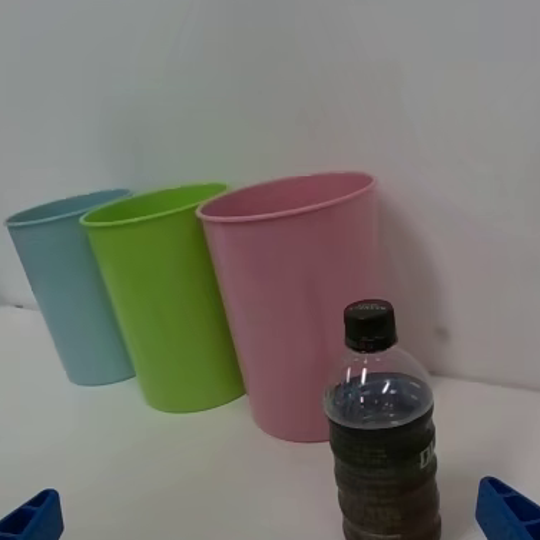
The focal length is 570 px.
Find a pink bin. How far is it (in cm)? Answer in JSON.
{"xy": [298, 302], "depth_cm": 47.4}
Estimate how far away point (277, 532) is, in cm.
43.5
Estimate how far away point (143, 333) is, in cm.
59.8
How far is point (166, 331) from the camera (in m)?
0.589
